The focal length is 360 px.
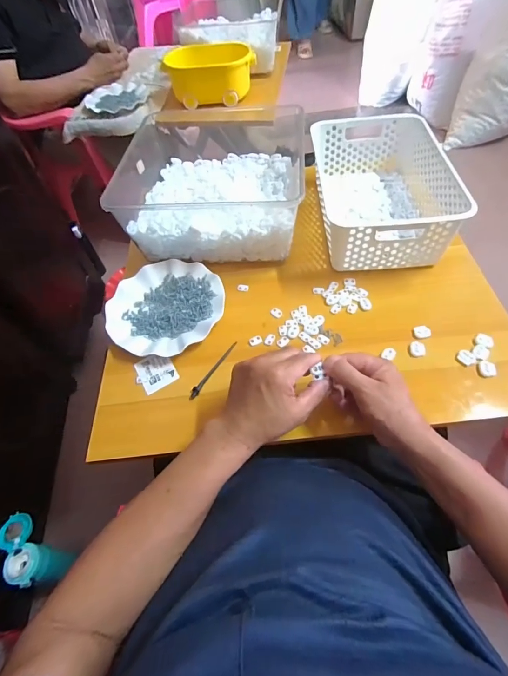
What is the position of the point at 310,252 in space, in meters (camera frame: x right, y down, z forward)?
(0.101, -0.153, 0.621)

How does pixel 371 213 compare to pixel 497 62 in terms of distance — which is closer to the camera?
pixel 371 213

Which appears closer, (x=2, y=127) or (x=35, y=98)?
(x=2, y=127)

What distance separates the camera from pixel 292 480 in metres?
0.379

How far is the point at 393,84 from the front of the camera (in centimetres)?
181.7

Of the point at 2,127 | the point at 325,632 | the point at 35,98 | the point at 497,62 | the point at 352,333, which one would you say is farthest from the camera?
the point at 497,62

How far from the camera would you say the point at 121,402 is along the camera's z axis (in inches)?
19.44

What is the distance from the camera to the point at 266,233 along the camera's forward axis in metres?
0.547

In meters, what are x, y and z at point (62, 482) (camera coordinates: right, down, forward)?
(-0.469, 0.351, 0.899)

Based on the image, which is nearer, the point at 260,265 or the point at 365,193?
the point at 260,265

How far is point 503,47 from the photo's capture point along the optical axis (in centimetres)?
134.6

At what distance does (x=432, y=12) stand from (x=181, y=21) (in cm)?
146.9

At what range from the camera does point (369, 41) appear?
1803 millimetres

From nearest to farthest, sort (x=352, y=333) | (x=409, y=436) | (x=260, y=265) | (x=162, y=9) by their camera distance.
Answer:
(x=409, y=436)
(x=352, y=333)
(x=260, y=265)
(x=162, y=9)

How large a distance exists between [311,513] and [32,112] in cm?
140.5

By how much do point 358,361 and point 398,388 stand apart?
2.05 inches

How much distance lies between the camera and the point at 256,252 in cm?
58.4

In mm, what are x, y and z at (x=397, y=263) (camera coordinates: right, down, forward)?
(228, -119, 559)

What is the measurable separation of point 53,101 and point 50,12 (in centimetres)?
28.2

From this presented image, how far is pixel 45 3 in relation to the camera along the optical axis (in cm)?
107.6

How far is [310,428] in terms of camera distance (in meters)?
0.458

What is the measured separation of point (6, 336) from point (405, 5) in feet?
7.260

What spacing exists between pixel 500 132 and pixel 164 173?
1587 mm
